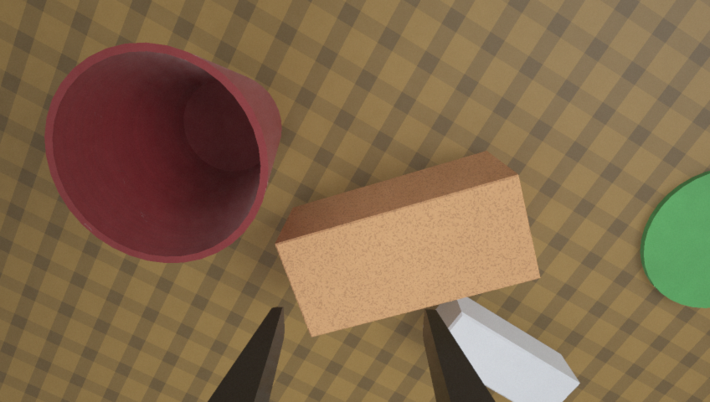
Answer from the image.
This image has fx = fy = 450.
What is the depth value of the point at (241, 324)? approx. 31.3 cm
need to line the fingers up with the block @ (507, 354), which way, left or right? right
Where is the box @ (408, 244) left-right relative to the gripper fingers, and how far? right by 2.6 cm
